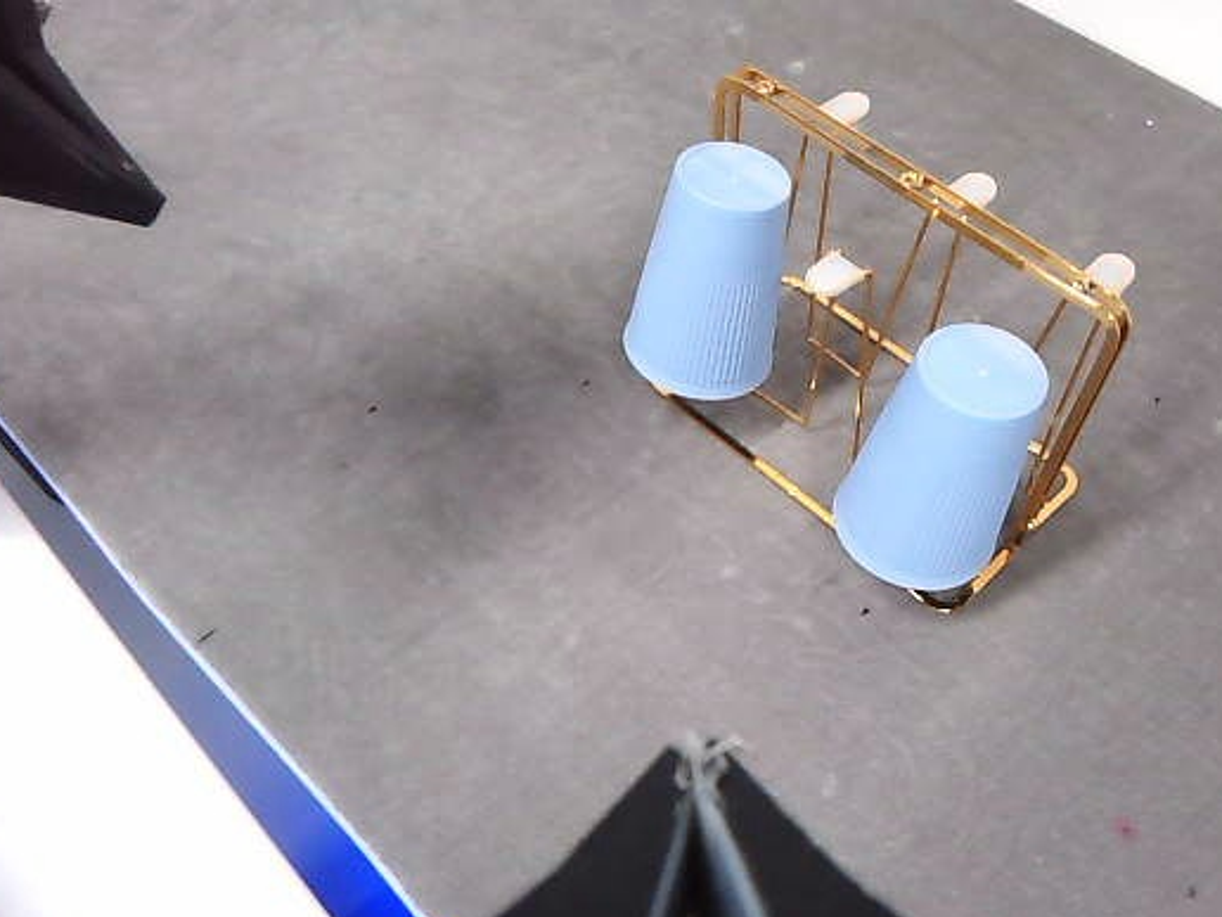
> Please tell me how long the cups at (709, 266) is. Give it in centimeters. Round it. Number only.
12
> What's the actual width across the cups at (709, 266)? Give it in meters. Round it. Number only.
0.07
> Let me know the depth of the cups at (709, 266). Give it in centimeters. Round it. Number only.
49
